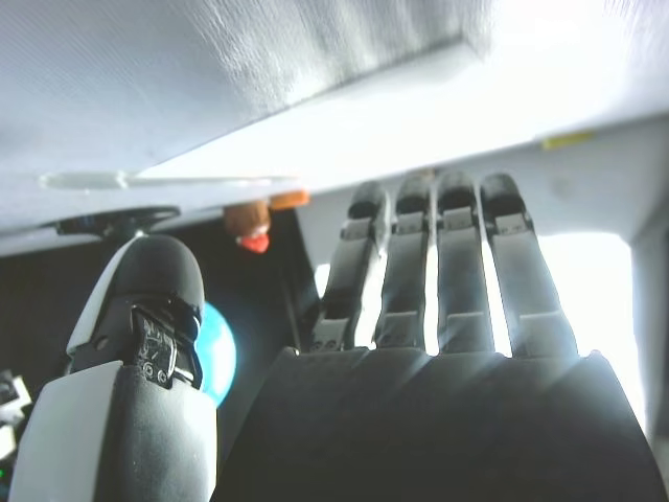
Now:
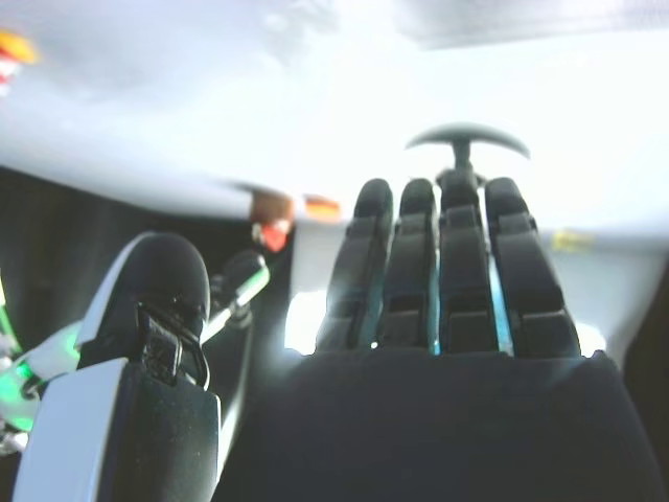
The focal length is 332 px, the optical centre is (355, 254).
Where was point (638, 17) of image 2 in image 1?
[378, 80]
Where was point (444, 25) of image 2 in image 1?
[193, 148]
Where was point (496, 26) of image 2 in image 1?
[240, 132]
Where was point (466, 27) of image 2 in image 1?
[215, 141]
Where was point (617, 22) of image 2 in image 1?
[360, 90]
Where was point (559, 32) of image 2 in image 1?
[311, 113]
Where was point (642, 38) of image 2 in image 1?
[411, 83]
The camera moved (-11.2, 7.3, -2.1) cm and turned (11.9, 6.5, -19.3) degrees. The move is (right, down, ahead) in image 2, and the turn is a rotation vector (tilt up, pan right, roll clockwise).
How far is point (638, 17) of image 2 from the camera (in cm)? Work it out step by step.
Match in image 1: (378, 80)
Lens distortion: too large to triangulate
Depth by eye ≈ 13.3 cm
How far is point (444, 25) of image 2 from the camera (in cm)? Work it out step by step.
Match in image 1: (193, 148)
Lens distortion: too large to triangulate
Depth by eye ≈ 15.6 cm
